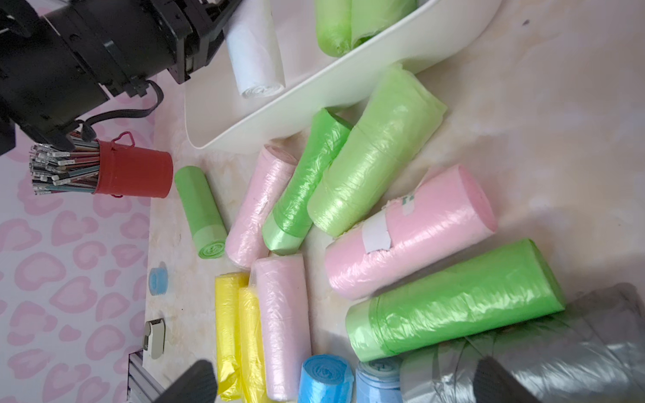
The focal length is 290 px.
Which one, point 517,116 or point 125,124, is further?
point 125,124

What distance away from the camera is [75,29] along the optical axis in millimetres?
190

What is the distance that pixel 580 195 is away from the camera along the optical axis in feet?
0.56

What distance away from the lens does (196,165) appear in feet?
1.76

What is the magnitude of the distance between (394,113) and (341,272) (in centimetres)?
12.2

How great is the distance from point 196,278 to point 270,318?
0.27 m

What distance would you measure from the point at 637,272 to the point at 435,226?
11.0 centimetres

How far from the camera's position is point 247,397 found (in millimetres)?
319

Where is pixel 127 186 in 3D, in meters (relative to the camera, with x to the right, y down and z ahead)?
(-0.359, -0.026, 0.561)

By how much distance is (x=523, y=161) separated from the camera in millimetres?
192

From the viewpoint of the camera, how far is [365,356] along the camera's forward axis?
227mm

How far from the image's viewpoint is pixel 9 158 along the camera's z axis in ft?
1.95

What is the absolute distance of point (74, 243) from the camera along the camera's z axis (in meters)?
0.66

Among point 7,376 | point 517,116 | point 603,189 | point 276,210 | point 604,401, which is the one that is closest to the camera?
point 604,401

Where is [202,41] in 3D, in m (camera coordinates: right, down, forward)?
(-0.087, -0.109, 0.222)

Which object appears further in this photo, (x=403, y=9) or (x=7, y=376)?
(x=7, y=376)

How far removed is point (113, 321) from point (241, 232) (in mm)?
579

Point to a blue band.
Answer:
(379, 397)
